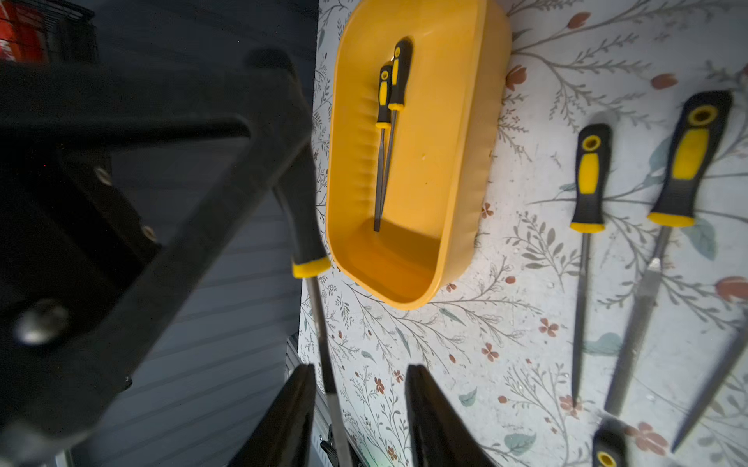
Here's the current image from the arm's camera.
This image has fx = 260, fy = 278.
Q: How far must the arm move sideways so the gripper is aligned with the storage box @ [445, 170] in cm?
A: 7.8cm to the right
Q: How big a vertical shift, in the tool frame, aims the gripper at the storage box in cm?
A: 2.2cm up
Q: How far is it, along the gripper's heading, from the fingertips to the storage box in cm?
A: Around 19.0cm
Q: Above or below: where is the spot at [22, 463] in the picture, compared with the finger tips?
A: Below
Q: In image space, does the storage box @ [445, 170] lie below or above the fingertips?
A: Above
